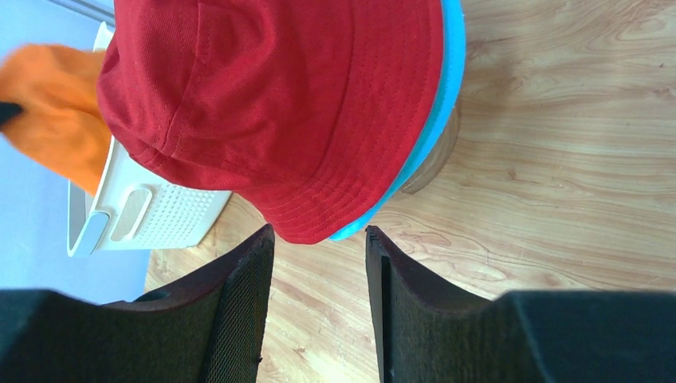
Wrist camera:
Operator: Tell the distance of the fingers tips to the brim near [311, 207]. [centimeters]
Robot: 8.0 cm
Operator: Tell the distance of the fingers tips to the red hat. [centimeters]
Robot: 7.4 cm
